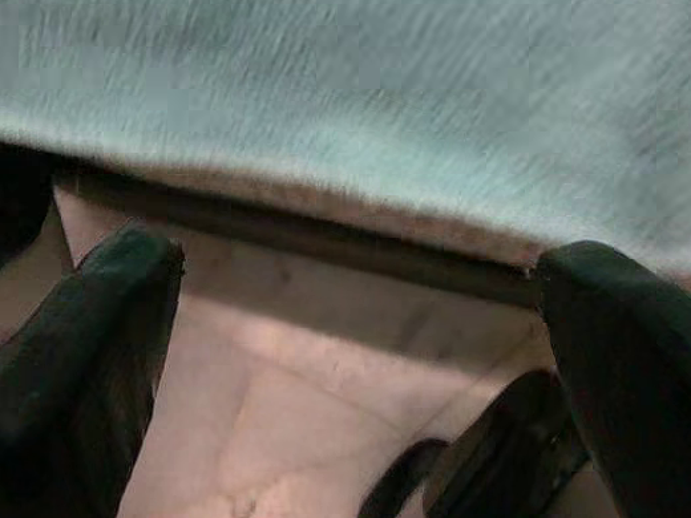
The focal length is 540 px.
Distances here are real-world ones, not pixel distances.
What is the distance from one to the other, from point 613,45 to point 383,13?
4.1 centimetres

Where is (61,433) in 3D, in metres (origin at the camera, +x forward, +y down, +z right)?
(0.056, 0.019, -0.030)

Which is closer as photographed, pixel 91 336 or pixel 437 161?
pixel 91 336

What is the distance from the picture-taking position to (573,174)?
0.11 metres

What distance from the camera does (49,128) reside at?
0.441ft

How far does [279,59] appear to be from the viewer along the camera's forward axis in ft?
0.35

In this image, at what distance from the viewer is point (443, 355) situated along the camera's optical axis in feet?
1.73

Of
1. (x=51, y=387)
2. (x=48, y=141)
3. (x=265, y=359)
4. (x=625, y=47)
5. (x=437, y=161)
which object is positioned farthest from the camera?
(x=265, y=359)

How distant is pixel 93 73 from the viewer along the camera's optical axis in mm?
119

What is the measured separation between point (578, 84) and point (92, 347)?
0.309 ft

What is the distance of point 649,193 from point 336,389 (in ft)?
1.51

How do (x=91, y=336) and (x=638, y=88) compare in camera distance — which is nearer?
(x=91, y=336)

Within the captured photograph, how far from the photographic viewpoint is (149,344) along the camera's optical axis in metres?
0.08

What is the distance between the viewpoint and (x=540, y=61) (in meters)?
0.10

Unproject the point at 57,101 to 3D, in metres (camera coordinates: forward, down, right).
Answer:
(0.127, -0.039, -0.071)

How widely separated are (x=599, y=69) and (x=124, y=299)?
91 millimetres

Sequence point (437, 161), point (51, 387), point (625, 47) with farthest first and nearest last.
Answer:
point (437, 161) → point (625, 47) → point (51, 387)

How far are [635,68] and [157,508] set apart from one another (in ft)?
2.02

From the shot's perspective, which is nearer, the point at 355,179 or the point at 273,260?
the point at 355,179

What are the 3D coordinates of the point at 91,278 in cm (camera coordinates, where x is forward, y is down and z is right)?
(7.3, 0.3, -3.5)

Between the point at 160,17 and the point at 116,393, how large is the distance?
76 mm

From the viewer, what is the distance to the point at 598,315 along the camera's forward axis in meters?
0.08

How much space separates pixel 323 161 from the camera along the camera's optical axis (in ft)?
0.40
